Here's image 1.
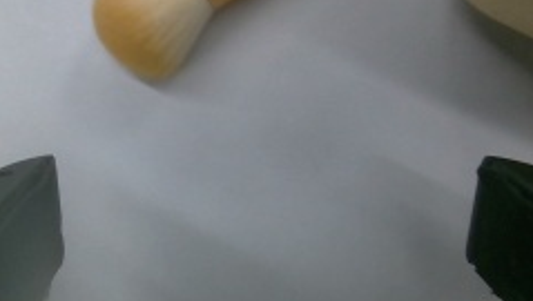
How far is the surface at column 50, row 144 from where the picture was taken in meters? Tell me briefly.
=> 0.148 m.
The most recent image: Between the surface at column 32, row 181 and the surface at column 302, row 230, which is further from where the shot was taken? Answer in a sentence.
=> The surface at column 302, row 230 lies farther out.
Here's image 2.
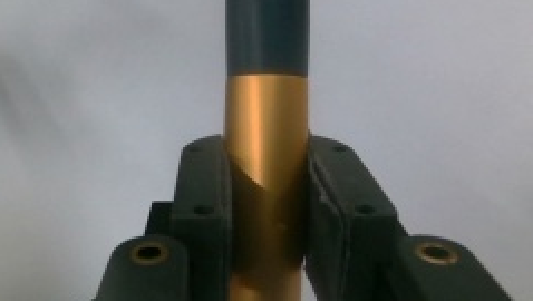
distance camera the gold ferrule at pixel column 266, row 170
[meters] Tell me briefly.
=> Close to 0.084 m.
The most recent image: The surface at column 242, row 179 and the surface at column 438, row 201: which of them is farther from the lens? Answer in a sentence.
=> That's the surface at column 438, row 201.
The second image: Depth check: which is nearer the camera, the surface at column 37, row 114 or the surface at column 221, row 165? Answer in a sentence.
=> It's the surface at column 221, row 165.
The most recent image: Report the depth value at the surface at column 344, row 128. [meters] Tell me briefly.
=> Somewhere near 0.250 m.
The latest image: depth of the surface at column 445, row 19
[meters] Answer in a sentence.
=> It's 0.287 m away.
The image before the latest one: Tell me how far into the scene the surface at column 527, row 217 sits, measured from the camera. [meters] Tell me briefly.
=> Maybe 0.084 m.
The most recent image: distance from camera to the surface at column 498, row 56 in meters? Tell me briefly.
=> Maybe 0.261 m.
